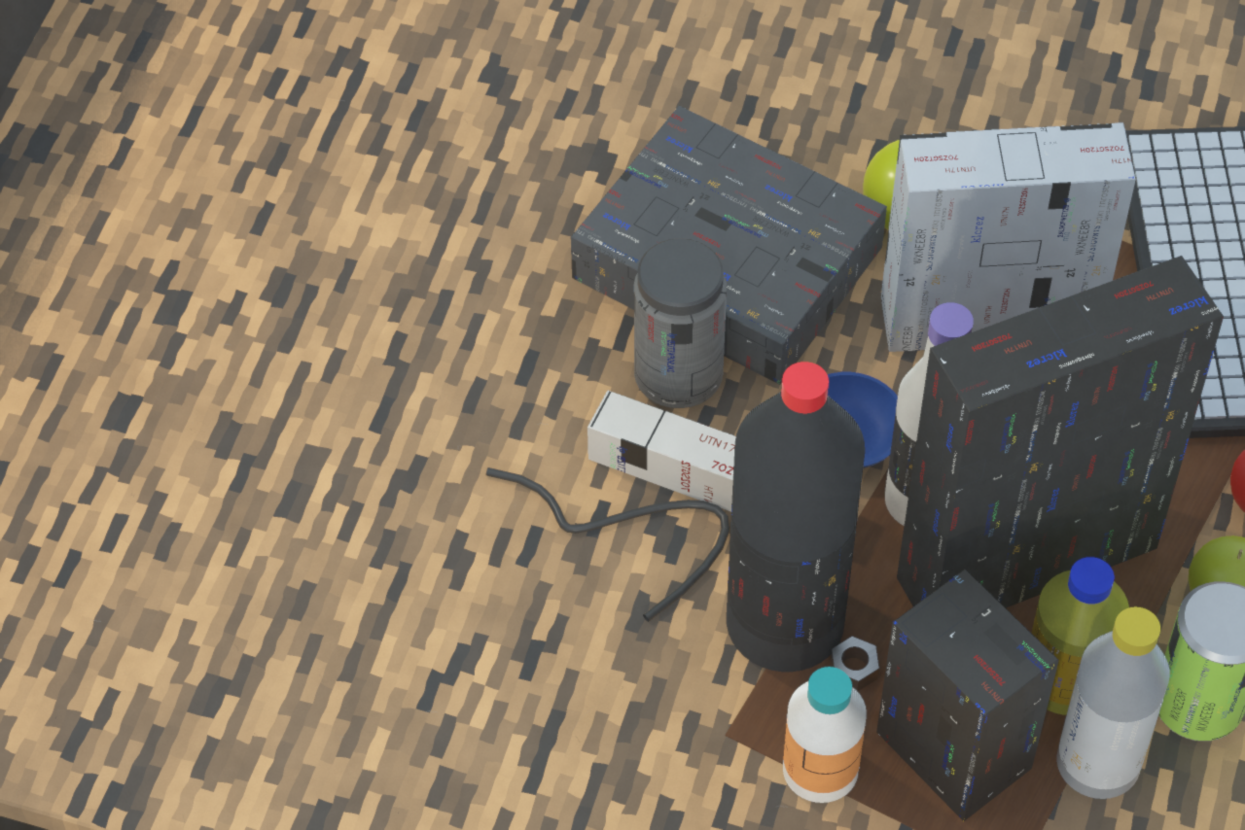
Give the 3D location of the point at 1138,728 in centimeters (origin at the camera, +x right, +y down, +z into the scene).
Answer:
(35.2, 21.4, 194.4)

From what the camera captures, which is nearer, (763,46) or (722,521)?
(722,521)

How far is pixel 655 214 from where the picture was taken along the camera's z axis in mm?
2260

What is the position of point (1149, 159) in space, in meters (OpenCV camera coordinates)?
(0.432, -0.209, 2.336)

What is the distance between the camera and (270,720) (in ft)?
6.791

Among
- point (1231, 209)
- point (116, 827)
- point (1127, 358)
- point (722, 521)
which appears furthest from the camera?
point (1231, 209)

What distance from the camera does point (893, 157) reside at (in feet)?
7.457

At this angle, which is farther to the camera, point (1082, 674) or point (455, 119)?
point (455, 119)

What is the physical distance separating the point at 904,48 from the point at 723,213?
280 millimetres

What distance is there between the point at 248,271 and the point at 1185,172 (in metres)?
0.767

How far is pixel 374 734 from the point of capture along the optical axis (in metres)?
2.063

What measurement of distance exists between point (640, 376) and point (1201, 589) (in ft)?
1.556

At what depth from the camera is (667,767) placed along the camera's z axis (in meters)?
2.047

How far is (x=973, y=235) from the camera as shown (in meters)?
2.130

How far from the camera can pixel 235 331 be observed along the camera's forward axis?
2.266 m

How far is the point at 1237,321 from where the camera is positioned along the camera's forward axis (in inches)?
88.33

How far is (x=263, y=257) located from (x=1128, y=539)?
2.393ft
